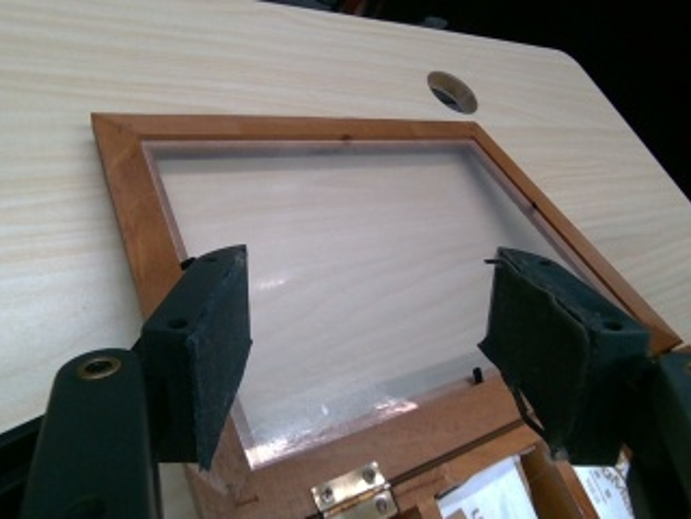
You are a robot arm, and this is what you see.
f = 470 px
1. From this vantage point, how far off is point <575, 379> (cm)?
7.2 cm or so.
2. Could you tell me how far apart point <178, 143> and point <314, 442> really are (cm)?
roughly 15.8 cm
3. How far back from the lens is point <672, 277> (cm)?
It's about 38.7 cm away.
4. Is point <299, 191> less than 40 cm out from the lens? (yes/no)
Yes
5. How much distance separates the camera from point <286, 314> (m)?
Maybe 0.220 m.
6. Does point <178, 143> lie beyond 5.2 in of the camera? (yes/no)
Yes
